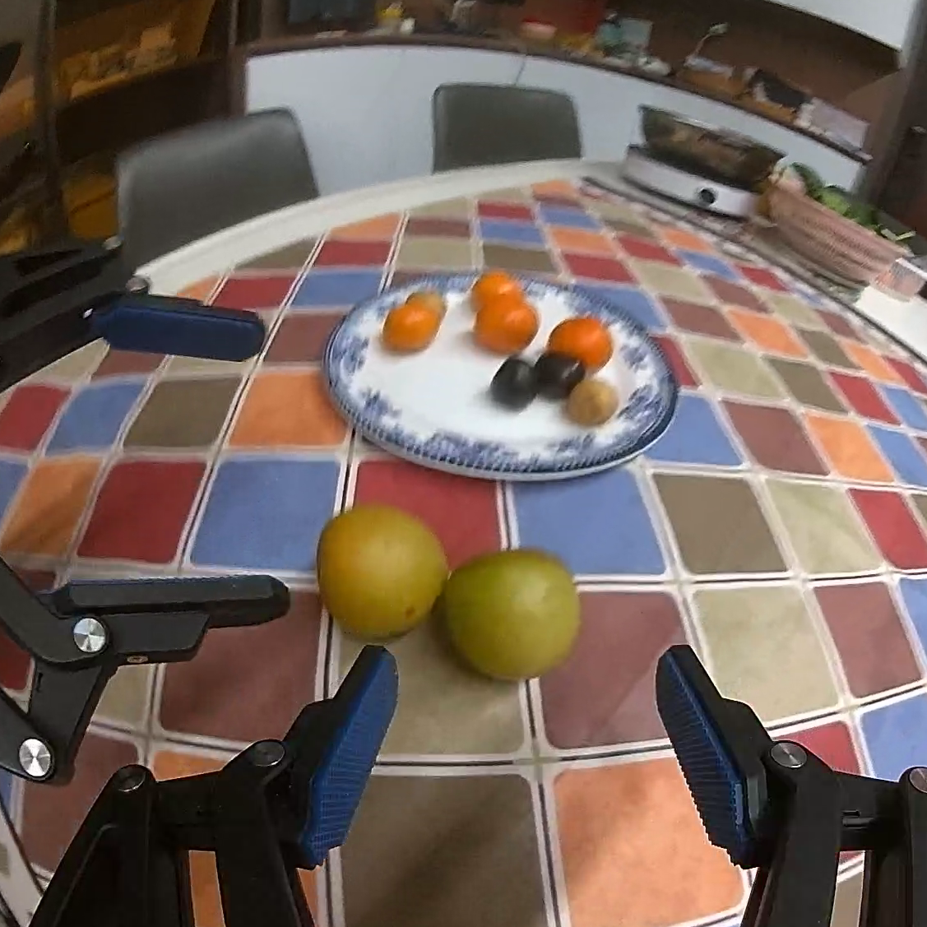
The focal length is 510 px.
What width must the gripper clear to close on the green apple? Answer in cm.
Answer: about 4.8 centimetres
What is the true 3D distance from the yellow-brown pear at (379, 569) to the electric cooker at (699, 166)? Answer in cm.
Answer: about 80.5 centimetres
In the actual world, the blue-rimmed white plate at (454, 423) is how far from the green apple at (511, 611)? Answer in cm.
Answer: about 13.7 centimetres
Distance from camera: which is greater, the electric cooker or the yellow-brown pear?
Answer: the electric cooker
